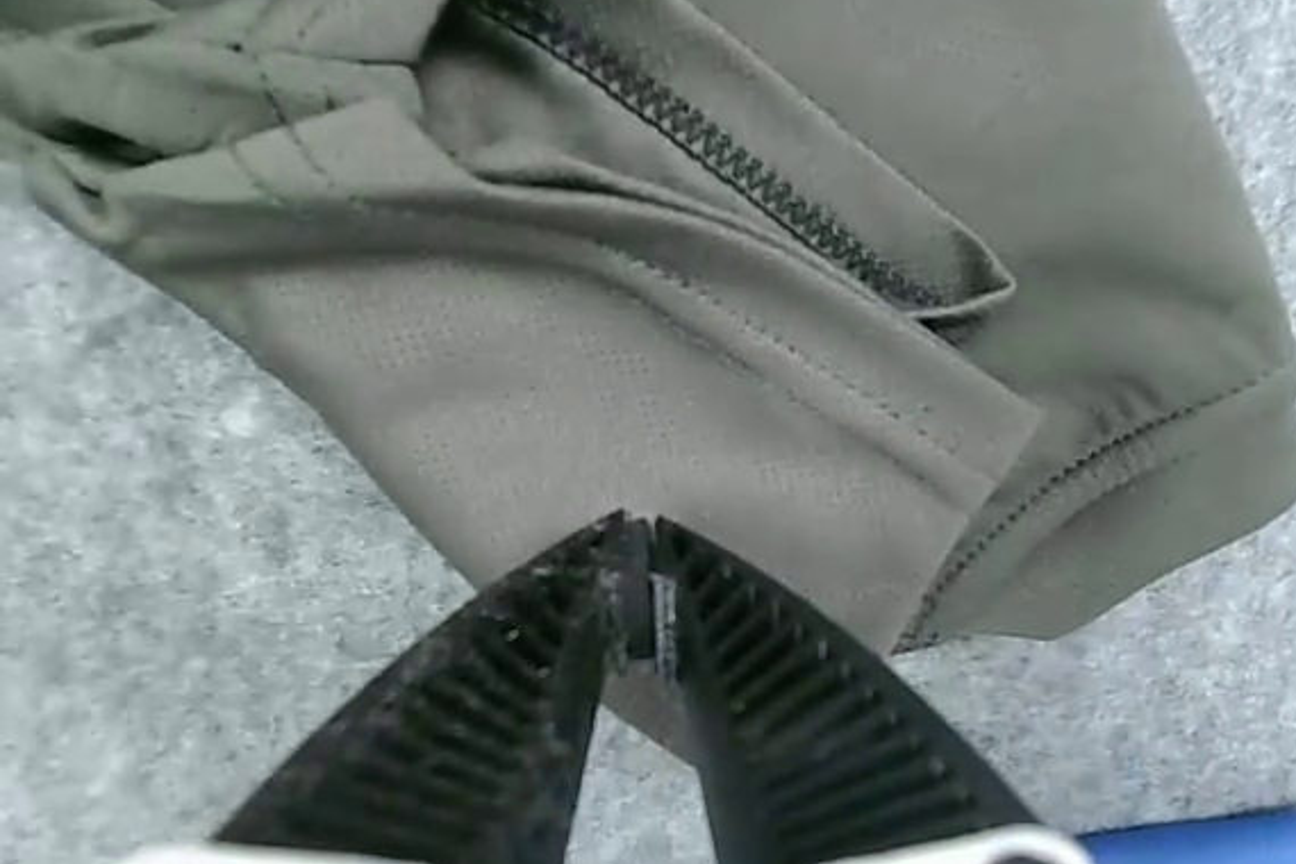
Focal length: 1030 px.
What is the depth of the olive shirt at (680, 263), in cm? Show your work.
Real size ~ 16.7 cm
Endpoints: (126, 263), (1269, 263)
Size in pixels = 1269 - 126 = 1143 px
Distance from the camera = focal length * real size / size in pixels = 1030 * 16.7 / 1143 = 15.0 cm
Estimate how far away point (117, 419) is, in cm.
15.4
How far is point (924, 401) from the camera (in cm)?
16.0
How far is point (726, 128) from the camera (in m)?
0.147
